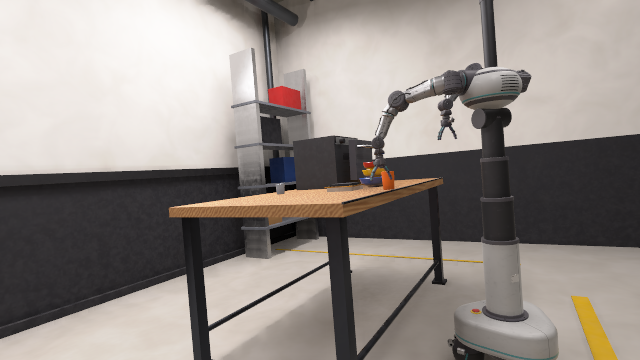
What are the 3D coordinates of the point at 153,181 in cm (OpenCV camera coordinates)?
(-169.2, 1.5, 340.2)

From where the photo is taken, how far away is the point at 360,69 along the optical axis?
4631 mm

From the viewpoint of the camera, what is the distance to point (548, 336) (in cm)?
132.7

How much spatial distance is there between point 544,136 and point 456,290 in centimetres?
217.4

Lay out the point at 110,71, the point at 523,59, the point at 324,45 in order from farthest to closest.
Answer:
the point at 324,45 → the point at 523,59 → the point at 110,71

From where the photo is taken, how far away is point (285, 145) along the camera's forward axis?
4.352 metres

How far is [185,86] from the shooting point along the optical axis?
3834 millimetres

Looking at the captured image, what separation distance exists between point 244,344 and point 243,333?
146 millimetres

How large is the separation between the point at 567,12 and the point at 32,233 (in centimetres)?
525.5

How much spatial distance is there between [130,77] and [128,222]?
1417 millimetres

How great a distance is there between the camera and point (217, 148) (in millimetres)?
4186

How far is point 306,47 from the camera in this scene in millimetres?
5058

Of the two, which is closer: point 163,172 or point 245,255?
point 163,172

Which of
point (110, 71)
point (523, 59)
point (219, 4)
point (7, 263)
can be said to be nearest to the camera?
point (7, 263)

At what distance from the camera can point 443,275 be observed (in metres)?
2.731

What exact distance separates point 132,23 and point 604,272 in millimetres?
4778

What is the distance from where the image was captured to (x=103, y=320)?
2.491 m

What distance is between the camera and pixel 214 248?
4018 millimetres

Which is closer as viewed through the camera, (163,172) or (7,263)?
(7,263)

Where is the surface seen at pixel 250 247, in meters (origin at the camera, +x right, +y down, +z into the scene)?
(-0.852, 0.828, 4.105)

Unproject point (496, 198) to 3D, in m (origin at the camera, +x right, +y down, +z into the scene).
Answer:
(0.772, 0.081, 1.463)

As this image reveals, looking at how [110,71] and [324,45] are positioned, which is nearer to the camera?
[110,71]

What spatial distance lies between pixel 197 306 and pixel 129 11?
10.153ft
